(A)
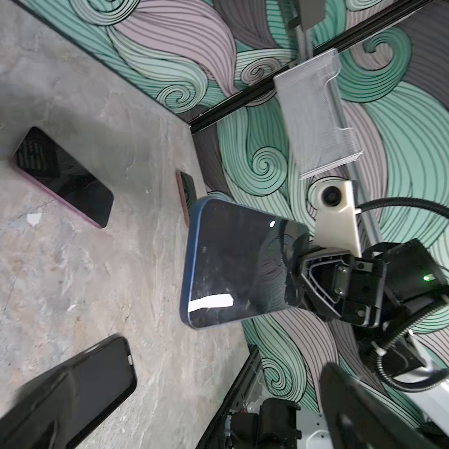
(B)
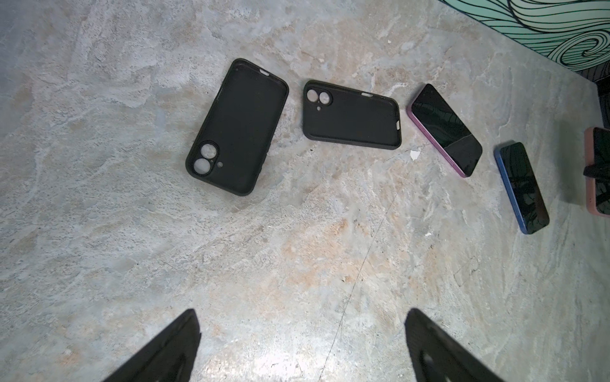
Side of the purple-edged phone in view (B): right.
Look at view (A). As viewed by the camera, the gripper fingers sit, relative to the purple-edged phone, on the right.
